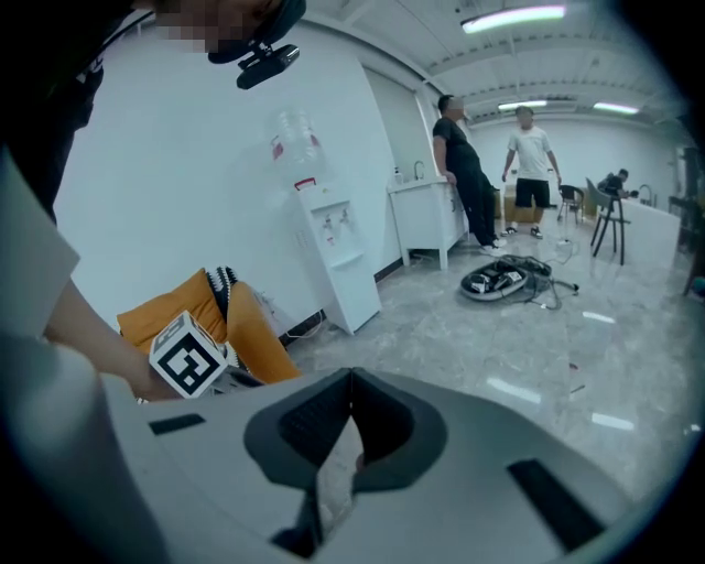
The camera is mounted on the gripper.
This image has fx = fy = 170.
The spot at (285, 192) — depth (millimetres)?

903

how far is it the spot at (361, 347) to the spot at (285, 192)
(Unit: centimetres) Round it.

103

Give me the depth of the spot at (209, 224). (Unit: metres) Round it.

0.68

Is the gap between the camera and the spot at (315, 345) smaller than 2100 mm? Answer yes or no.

Yes

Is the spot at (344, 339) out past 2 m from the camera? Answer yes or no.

No

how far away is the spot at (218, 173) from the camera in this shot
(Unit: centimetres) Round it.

65

